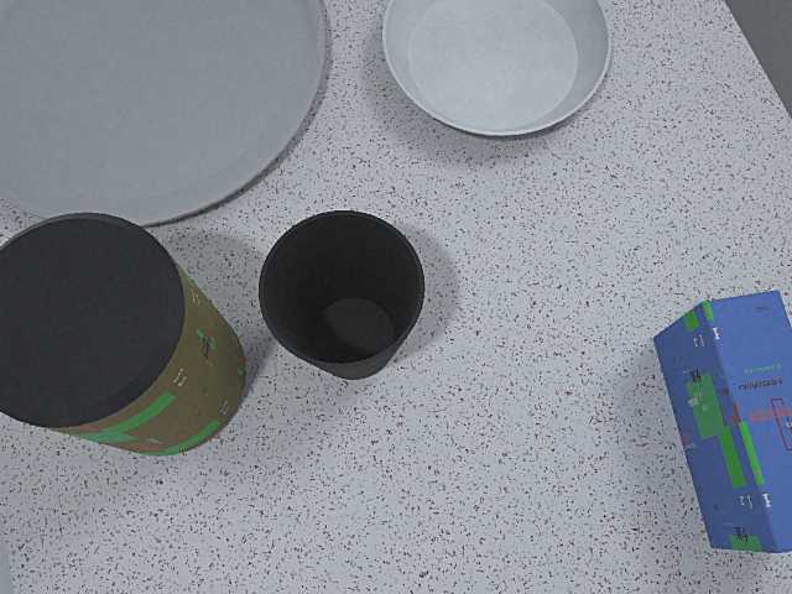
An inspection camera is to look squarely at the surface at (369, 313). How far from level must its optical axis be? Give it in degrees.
90
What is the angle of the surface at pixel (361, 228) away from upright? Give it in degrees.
8
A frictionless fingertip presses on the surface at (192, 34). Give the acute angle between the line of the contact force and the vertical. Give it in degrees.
0
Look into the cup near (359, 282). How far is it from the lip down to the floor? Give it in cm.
7.5
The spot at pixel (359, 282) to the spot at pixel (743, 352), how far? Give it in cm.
16.3
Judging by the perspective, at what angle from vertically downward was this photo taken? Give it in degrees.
17
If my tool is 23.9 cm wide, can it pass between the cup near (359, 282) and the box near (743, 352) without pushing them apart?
No.
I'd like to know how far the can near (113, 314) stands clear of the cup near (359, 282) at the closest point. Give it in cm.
2.0
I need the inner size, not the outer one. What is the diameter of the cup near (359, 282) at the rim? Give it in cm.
5.9
